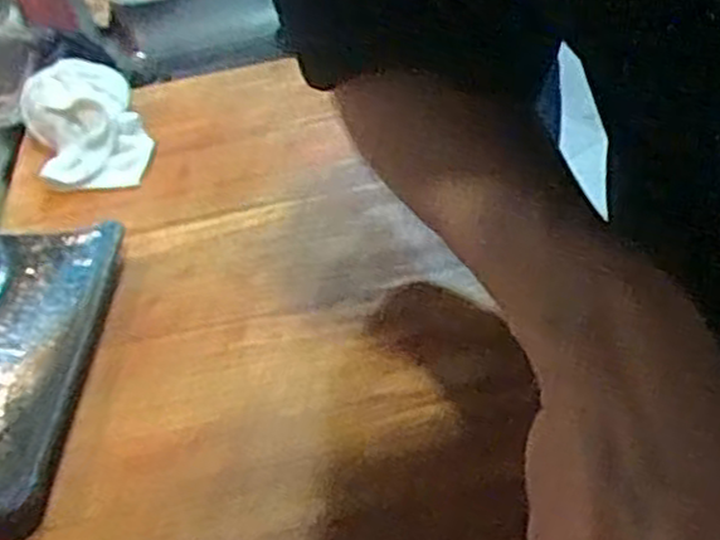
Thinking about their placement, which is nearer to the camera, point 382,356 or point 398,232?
point 382,356

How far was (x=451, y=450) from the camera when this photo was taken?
15.32 inches

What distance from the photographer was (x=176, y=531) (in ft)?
1.228

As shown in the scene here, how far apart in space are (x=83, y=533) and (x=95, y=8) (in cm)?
55.5

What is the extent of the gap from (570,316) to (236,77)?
0.456m

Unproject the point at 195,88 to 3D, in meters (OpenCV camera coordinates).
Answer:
(-0.127, -0.140, 0.669)

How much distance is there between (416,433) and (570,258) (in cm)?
13.8

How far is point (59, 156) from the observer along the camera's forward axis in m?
0.585

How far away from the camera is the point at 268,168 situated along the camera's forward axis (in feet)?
1.954

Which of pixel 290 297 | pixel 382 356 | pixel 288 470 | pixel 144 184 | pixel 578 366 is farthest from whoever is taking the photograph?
pixel 144 184

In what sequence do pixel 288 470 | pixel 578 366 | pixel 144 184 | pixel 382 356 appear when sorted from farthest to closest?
pixel 144 184, pixel 382 356, pixel 288 470, pixel 578 366

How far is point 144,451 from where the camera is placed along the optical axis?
0.414 m

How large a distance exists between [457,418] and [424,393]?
0.077 ft

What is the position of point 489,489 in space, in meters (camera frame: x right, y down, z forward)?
(0.056, 0.094, 0.369)

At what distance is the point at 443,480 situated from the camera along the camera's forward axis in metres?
0.378

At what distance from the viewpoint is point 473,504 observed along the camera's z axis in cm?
36.6

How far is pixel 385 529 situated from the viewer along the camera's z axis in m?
0.364

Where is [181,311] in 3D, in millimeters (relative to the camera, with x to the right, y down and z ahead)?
(-102, 24, 491)

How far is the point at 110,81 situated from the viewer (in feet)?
2.080

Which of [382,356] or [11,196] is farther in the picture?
[11,196]

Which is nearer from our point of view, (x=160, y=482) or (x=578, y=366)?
(x=578, y=366)

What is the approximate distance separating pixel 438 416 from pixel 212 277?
0.179m

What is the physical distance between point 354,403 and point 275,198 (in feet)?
0.635
